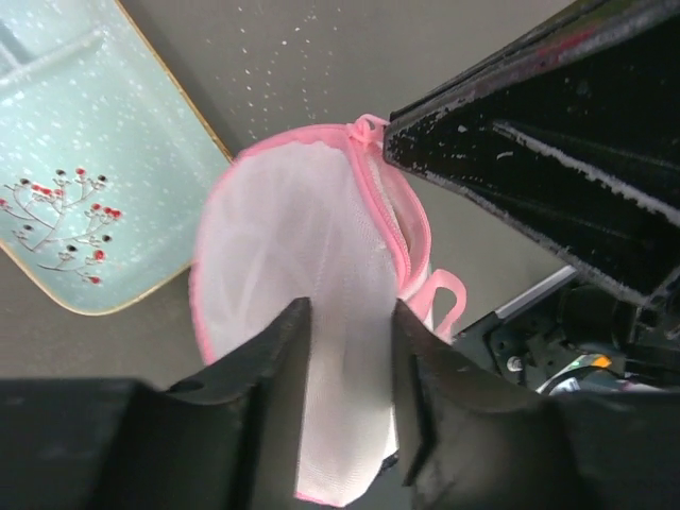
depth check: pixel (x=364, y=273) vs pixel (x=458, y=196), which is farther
Pixel (x=458, y=196)
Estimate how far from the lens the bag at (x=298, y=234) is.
147 millimetres
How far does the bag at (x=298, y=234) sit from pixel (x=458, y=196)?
246 millimetres
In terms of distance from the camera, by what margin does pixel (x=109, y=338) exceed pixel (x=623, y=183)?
183 millimetres
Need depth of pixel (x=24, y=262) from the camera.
231 millimetres
